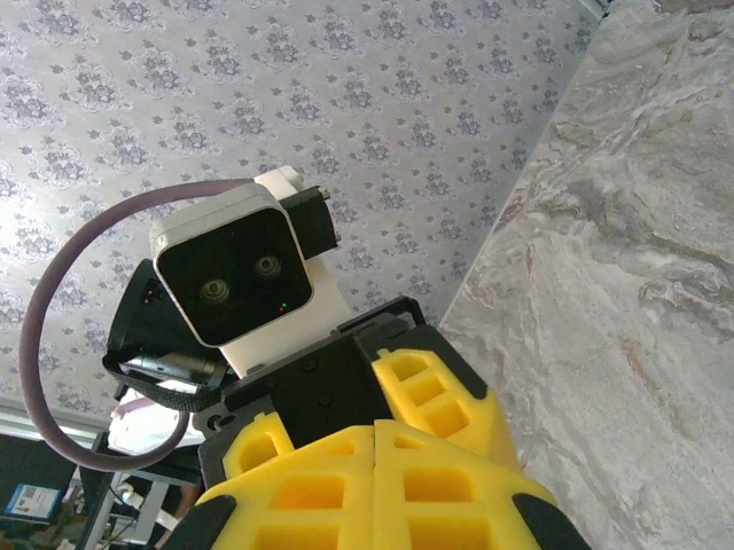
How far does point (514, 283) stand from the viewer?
656mm

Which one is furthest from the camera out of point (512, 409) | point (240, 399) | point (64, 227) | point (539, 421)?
point (64, 227)

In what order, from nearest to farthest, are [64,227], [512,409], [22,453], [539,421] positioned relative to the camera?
1. [539,421]
2. [512,409]
3. [64,227]
4. [22,453]

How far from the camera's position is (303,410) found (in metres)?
0.143

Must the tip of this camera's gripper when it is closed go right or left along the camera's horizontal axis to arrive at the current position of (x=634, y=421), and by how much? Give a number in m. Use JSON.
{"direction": "right", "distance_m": 0.257}

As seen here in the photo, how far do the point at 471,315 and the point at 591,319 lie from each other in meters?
0.217

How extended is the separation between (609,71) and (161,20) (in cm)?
63.1

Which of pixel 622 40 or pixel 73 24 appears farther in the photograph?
pixel 622 40

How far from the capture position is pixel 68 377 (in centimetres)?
67.8

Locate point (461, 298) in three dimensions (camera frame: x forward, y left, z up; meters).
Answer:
(0.751, -0.154, -0.040)

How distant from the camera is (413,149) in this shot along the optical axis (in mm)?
742

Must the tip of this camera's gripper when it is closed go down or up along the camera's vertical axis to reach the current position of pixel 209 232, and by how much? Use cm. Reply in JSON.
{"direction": "up", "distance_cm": 4.8}

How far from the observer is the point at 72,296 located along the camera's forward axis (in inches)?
25.47

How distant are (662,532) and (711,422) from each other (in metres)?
0.103

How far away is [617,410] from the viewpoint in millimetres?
450

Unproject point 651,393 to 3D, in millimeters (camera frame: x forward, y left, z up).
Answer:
(428, -273, -115)

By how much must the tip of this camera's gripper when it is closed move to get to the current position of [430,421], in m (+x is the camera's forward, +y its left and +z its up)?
(0.013, -0.014, 0.001)

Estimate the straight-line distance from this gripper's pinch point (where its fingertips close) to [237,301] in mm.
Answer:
66

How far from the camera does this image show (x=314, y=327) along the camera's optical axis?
155 millimetres

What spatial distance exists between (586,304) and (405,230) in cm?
33.4

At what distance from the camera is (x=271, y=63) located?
0.642m

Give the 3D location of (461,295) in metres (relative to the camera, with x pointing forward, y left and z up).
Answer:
(0.754, -0.155, -0.035)

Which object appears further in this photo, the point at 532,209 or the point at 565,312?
the point at 532,209

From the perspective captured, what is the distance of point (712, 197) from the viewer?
0.449m

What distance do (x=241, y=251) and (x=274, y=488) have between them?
81mm

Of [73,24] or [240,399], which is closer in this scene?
[240,399]

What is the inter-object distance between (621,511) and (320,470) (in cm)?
45.7
